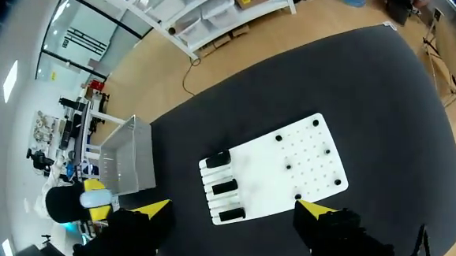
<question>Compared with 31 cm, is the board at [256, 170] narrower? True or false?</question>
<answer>true</answer>
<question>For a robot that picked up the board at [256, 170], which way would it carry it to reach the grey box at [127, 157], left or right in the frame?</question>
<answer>left</answer>
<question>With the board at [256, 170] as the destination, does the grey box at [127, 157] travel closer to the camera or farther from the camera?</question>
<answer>closer</answer>
